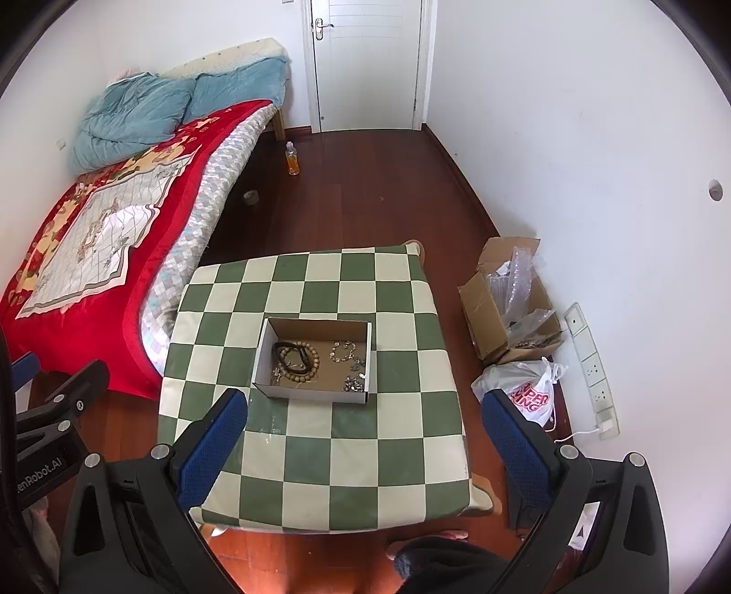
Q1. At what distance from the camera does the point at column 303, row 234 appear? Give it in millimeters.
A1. 1290 mm

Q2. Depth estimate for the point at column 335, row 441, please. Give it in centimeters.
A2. 41.5 cm

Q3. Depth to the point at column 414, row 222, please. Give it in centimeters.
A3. 133.9 cm

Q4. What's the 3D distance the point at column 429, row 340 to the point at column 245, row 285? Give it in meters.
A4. 0.403 m

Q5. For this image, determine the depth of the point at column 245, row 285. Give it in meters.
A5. 0.582 m

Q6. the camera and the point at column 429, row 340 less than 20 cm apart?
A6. Nope

